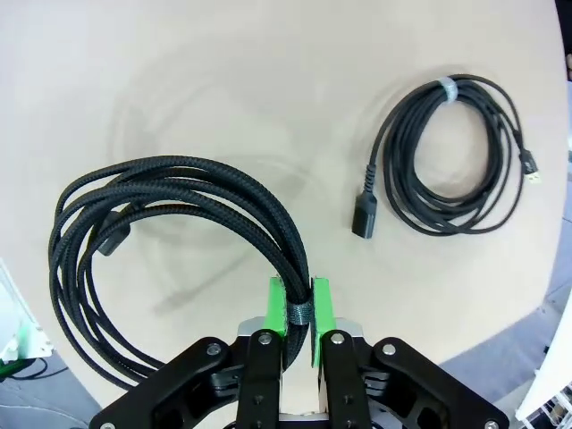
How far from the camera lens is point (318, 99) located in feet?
0.69

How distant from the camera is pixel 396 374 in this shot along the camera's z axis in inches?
3.51

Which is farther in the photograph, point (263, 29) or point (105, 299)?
point (105, 299)

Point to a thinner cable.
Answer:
(398,134)

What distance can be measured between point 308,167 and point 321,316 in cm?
13.3

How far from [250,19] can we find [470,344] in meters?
0.42

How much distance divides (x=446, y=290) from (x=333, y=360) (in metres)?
0.26

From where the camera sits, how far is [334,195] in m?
0.24

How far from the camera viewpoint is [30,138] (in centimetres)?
18.0

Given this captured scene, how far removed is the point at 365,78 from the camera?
0.21 meters

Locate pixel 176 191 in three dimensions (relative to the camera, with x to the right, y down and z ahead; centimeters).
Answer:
(-4.4, -1.2, 12.3)

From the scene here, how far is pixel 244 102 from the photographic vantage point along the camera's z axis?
0.665 feet

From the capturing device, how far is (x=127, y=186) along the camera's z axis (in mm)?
123

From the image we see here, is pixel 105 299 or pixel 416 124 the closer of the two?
pixel 416 124

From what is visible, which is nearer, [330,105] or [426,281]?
[330,105]

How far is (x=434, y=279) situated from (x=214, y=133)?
23.9 cm

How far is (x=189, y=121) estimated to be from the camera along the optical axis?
20.1cm

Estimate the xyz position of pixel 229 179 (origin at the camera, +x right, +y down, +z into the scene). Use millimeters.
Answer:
(-23, -17, 129)
